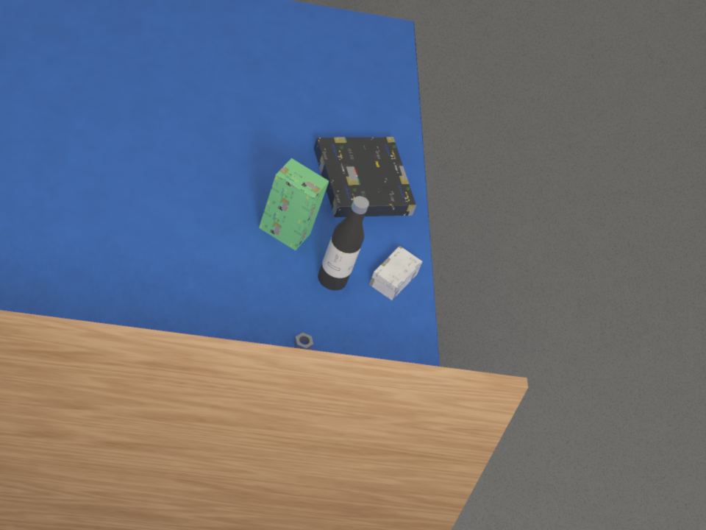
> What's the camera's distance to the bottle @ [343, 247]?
About 3.52 metres
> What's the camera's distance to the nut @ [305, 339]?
About 3.51 metres
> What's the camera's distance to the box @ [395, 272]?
About 3.62 metres
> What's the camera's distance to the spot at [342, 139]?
About 3.84 metres
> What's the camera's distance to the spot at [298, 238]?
About 3.63 metres
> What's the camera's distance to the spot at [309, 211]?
About 3.57 metres
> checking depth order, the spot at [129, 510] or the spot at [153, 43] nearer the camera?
The spot at [129, 510]
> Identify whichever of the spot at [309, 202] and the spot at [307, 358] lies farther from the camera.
The spot at [309, 202]
